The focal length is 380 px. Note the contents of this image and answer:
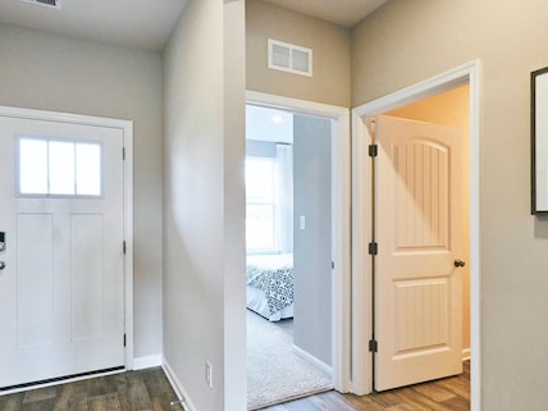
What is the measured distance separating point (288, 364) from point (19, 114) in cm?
280

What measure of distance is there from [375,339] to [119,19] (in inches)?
113

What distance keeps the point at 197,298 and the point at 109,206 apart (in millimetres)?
1305

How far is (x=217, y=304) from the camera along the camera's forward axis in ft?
6.12

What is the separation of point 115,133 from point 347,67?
1.87 meters

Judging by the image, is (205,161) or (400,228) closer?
(205,161)

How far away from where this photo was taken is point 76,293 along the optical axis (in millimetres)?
2894

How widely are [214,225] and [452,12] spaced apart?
5.45ft

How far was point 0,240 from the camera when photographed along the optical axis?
8.82 feet

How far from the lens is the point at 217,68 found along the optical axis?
192 centimetres

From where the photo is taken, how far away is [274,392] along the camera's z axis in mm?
2605

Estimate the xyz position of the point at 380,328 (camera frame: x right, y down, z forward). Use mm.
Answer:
(751, 867, 2581)

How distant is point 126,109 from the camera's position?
10.3 feet

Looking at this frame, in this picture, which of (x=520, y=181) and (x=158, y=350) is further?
(x=158, y=350)

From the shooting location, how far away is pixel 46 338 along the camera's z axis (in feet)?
9.15

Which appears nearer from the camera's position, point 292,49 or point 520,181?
point 520,181

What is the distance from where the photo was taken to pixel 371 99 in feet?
8.37

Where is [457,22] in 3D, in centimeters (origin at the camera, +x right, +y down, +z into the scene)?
(94, -93, 198)

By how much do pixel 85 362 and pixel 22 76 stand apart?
85.9 inches

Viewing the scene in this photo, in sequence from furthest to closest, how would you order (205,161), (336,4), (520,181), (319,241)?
(319,241)
(336,4)
(205,161)
(520,181)

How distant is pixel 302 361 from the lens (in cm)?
314

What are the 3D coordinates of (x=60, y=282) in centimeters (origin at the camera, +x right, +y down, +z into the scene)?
(-161, 59, 285)

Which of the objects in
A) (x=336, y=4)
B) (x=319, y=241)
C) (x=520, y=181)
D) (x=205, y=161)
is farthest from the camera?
(x=319, y=241)
